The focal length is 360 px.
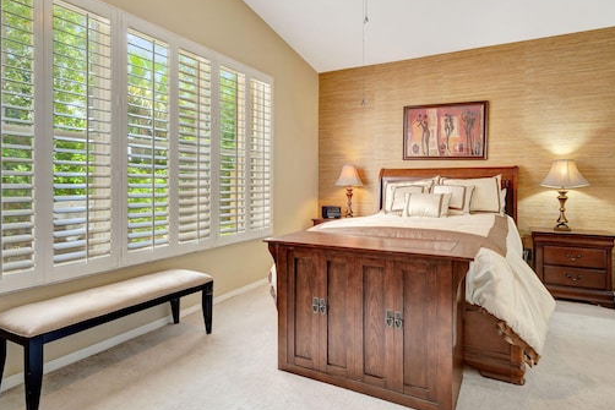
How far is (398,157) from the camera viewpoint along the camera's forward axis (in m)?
4.93

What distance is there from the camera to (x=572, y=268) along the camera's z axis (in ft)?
12.0

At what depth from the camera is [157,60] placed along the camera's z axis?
119 inches

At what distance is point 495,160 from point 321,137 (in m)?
2.45

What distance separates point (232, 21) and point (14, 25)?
6.77 ft

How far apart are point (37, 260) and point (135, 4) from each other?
2.05 metres

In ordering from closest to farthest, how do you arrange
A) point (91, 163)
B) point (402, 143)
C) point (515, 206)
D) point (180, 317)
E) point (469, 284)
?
point (469, 284)
point (91, 163)
point (180, 317)
point (515, 206)
point (402, 143)

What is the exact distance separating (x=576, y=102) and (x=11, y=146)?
508 cm

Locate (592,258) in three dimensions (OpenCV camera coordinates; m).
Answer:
(2.89, 0.54, 3.57)

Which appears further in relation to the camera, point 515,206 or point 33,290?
point 515,206

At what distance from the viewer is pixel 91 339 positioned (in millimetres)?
2717

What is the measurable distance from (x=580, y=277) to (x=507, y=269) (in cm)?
215

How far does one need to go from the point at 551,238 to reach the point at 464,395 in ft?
7.99

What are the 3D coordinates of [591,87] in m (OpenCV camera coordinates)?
(3.12, -1.29, 3.77)

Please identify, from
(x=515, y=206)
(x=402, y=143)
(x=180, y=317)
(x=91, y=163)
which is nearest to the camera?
(x=91, y=163)

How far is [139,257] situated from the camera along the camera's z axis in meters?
2.96

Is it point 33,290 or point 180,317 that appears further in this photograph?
point 180,317

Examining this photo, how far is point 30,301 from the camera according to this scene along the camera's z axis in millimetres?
2383

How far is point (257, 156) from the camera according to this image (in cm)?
421

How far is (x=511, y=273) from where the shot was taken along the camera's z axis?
221 centimetres

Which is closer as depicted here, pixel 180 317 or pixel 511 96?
pixel 180 317

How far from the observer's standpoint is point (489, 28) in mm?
3886

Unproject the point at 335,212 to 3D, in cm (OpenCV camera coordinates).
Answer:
(40, 10, 514)
